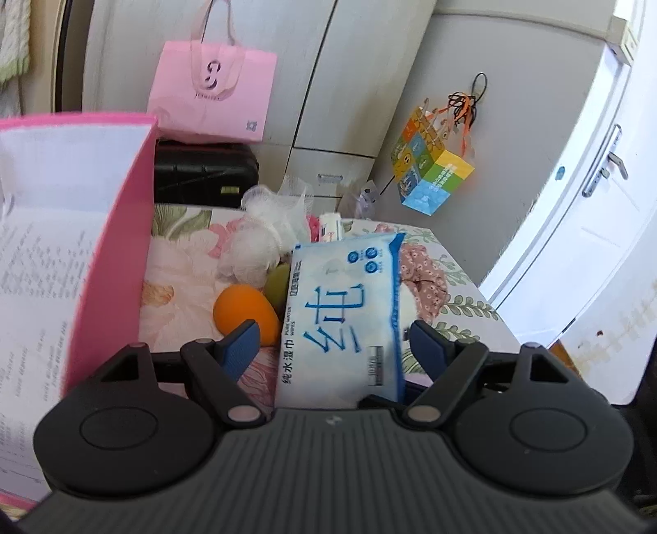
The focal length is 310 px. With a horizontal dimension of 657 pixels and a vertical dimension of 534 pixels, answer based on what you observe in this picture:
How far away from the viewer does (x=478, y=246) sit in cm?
71.8

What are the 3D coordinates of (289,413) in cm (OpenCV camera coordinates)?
(-0.9, 3.3, 5.7)

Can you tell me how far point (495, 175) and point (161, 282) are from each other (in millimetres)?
733

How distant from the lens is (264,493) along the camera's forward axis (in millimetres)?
37

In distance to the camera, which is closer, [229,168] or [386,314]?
[386,314]

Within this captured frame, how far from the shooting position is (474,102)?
2.315 ft

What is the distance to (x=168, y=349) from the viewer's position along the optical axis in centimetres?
18.6

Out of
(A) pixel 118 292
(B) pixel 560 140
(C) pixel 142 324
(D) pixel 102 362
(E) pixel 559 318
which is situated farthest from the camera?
(E) pixel 559 318

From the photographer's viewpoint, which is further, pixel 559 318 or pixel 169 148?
pixel 559 318

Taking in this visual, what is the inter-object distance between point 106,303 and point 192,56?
0.77 m

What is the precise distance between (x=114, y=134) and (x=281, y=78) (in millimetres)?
733

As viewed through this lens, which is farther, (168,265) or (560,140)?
(560,140)

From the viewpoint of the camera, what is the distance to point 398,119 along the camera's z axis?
3.429 feet

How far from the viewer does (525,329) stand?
3.237ft

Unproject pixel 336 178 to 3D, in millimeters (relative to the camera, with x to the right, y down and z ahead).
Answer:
(21, -285, 1151)

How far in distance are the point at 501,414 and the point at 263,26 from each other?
0.95m

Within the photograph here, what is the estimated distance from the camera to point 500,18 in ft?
1.90

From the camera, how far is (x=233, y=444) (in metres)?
0.05

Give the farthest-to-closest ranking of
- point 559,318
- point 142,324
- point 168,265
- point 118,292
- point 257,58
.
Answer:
1. point 559,318
2. point 257,58
3. point 168,265
4. point 142,324
5. point 118,292

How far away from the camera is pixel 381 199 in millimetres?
1151

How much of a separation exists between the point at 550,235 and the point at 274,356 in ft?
2.48

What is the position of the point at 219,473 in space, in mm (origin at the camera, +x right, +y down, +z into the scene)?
(-19, 38, 40)

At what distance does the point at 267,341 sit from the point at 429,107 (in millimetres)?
837
